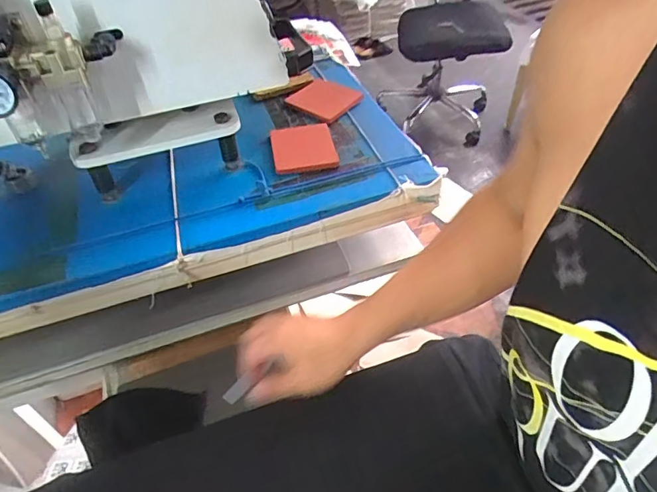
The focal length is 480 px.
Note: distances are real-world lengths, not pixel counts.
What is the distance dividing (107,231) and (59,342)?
153 millimetres

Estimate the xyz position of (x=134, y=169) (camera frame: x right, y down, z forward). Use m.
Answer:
(-0.238, -0.094, 0.593)

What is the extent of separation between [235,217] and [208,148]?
11.4cm

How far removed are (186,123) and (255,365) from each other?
0.937 feet

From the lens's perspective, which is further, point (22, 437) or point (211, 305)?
point (22, 437)

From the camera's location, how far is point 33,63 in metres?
0.415

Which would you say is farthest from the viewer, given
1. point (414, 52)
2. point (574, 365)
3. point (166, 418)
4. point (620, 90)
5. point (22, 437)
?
point (414, 52)

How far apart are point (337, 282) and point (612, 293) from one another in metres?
0.449

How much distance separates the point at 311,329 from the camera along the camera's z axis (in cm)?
49.0

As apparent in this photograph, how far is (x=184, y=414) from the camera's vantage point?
0.597m

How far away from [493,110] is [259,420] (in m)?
2.513

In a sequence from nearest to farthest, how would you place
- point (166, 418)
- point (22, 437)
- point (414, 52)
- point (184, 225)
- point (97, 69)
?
point (97, 69) → point (184, 225) → point (166, 418) → point (22, 437) → point (414, 52)

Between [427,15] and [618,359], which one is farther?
[427,15]

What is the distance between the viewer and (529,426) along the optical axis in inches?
14.24

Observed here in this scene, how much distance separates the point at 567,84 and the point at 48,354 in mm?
594

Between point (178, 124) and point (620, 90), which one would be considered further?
point (178, 124)

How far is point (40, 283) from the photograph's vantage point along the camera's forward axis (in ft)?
1.603

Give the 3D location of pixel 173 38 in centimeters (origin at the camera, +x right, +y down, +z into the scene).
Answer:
(-17.1, -22.9, 53.2)

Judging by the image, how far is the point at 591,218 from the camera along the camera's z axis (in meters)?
0.236

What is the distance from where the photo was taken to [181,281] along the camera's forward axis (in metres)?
0.538

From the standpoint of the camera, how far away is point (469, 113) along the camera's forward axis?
2674 mm

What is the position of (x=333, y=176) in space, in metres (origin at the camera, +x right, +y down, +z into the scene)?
(0.006, -0.084, 0.583)

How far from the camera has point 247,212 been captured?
0.546 metres
